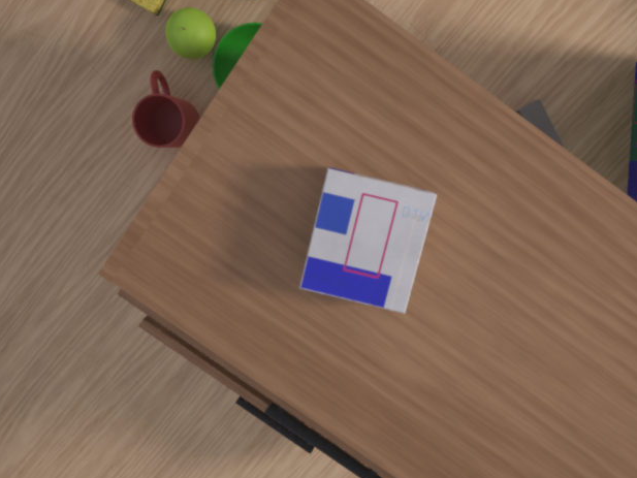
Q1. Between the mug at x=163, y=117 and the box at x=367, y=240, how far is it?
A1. approximately 59.2 centimeters

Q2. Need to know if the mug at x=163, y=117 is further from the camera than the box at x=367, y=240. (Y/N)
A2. Y

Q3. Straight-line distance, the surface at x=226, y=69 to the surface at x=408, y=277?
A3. approximately 57.5 centimeters

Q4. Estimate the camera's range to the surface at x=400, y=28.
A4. approximately 39.0 centimeters

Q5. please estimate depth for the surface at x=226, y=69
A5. approximately 85.3 centimeters

